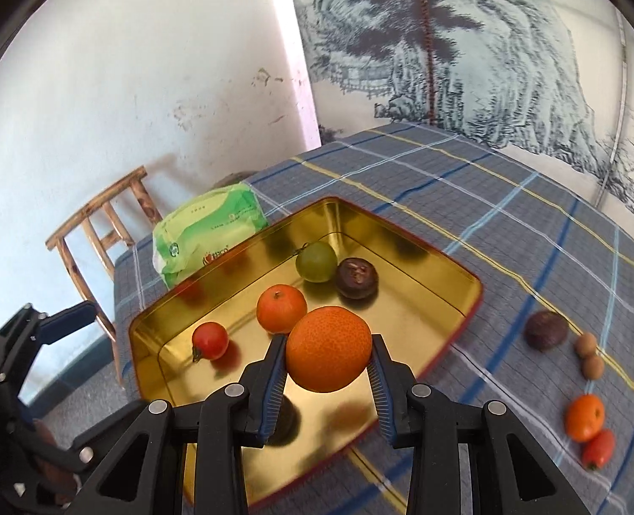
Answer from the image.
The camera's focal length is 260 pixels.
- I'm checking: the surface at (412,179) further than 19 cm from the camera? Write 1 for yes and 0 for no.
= 1
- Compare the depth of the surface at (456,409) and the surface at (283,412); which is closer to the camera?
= surface at (456,409)
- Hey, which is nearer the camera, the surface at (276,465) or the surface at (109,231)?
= surface at (276,465)
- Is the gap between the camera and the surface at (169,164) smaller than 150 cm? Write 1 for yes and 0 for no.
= 1
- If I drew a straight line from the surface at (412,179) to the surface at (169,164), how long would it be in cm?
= 81.2
